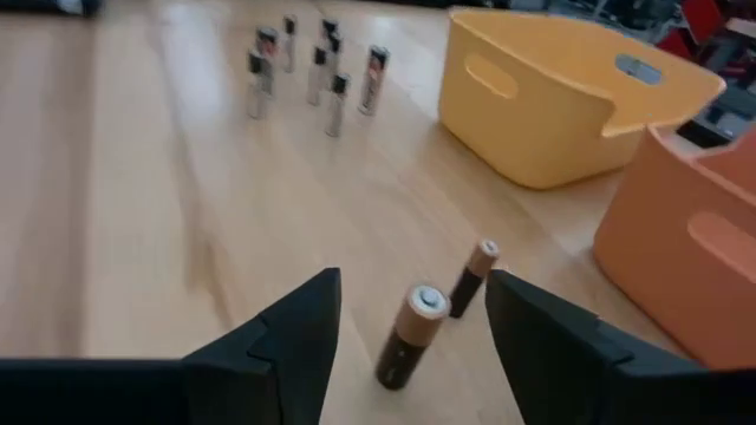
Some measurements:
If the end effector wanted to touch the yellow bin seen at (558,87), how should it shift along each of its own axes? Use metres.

Right by 0.087 m; up by 0.047 m; forward by 0.125 m.

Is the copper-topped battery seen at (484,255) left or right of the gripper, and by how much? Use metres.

Right by 0.030 m.

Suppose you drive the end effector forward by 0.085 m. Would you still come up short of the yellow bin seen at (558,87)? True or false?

True.

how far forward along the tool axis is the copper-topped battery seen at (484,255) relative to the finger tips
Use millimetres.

37 mm.

